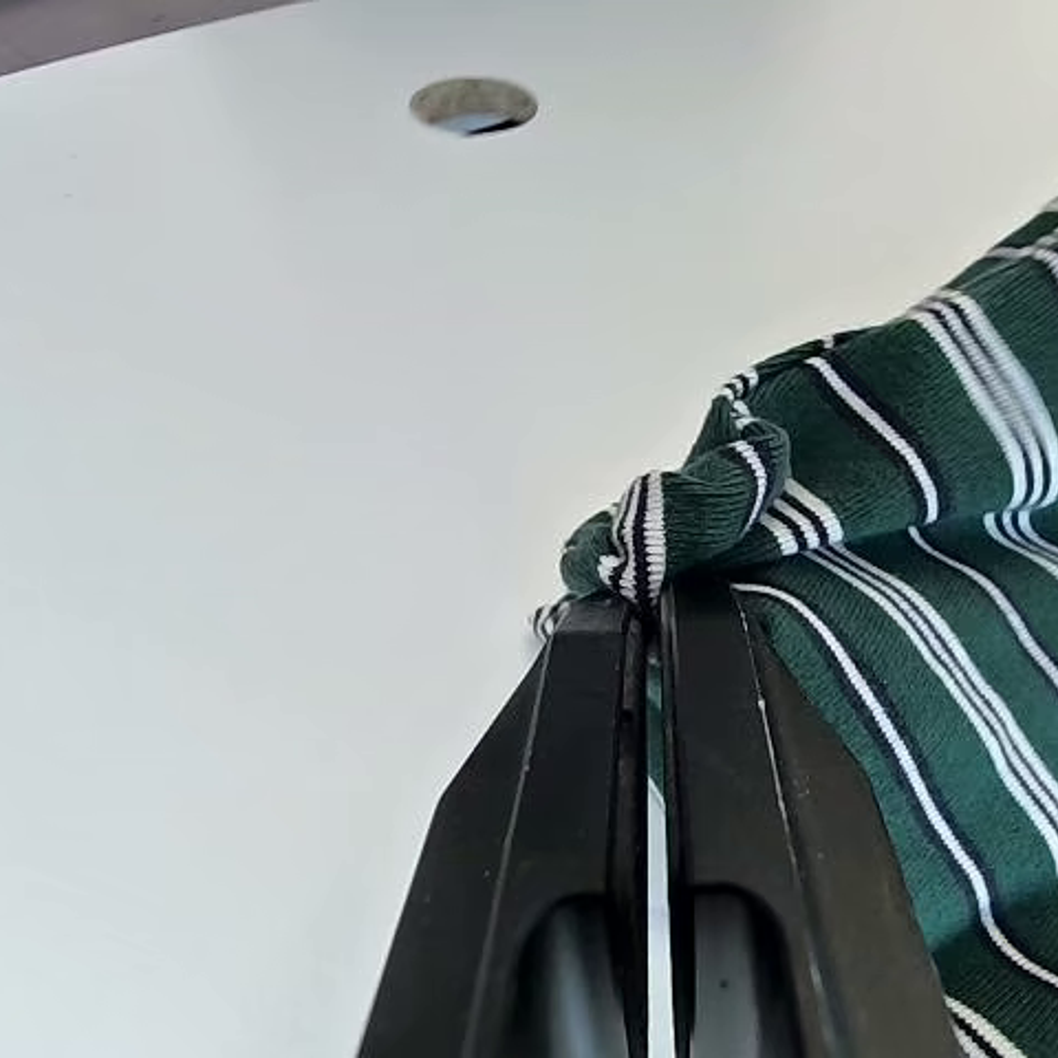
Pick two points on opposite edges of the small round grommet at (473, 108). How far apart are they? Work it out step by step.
Real span ~ 6.0 cm
Endpoints: (408, 108), (538, 108)
Span in pixels = 538 - 408 = 130 px
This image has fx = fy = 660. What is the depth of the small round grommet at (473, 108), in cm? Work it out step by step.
Distance from the camera = focal length * real span / span in pixels = 660 * 6.0 / 130 = 30.5 cm
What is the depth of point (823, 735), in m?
0.063
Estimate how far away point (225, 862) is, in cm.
13.4
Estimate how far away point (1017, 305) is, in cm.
11.1
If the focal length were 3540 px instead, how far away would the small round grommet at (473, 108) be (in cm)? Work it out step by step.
Distance from the camera = focal length * real span / span in pixels = 3540 * 6.0 / 130 = 163.4 cm
